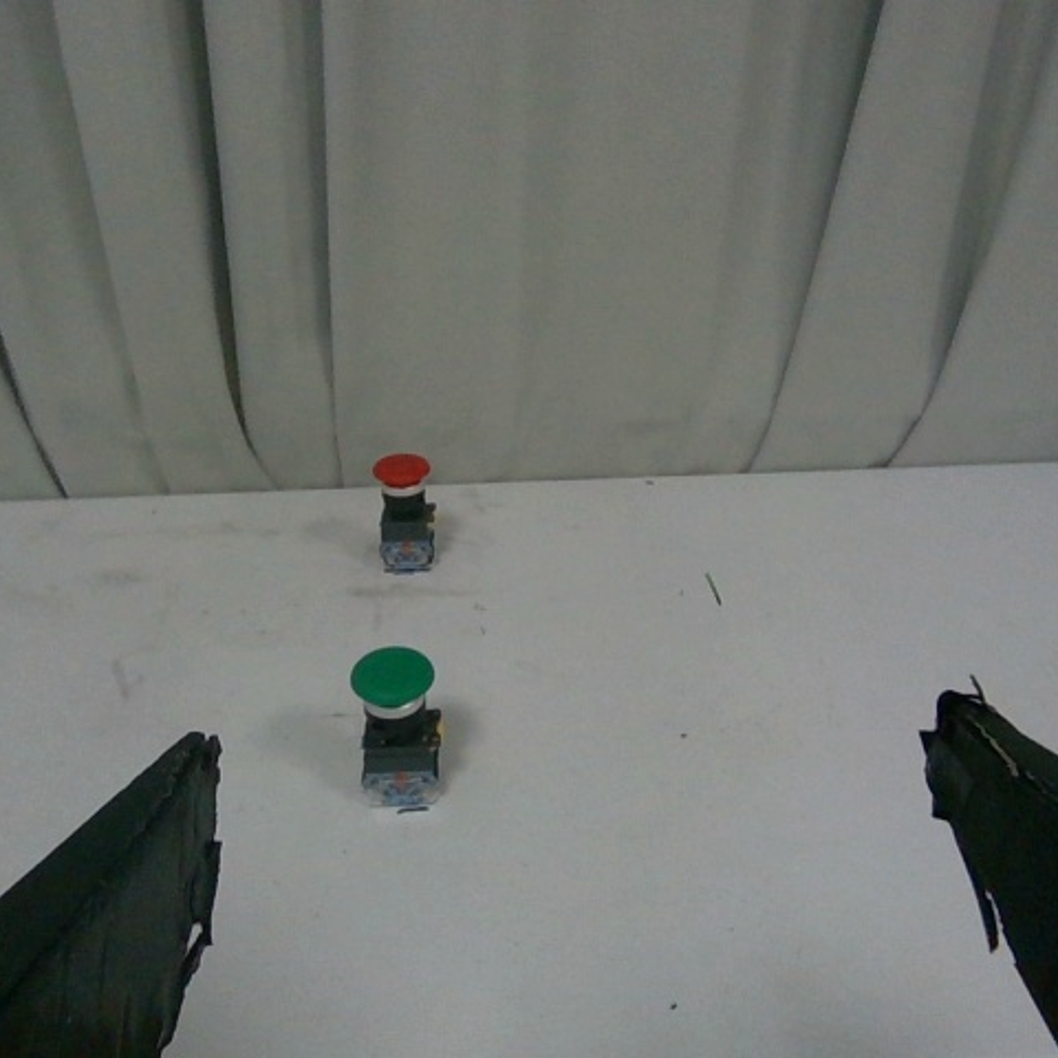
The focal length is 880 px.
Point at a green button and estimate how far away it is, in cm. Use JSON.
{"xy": [393, 677], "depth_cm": 39.6}
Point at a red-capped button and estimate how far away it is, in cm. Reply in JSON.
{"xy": [397, 472], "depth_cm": 58.0}
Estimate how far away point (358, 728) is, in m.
0.477
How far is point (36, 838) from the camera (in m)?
0.419
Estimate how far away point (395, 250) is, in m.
0.586
